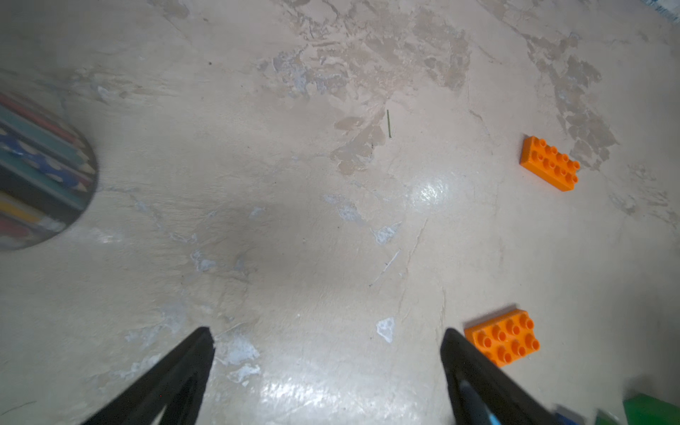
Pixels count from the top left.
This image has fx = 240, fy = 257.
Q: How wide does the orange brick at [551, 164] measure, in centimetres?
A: It measures about 3.3 centimetres.
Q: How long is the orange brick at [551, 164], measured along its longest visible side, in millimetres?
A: 70 millimetres end to end.
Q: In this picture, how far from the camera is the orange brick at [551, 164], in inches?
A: 9.9 inches.
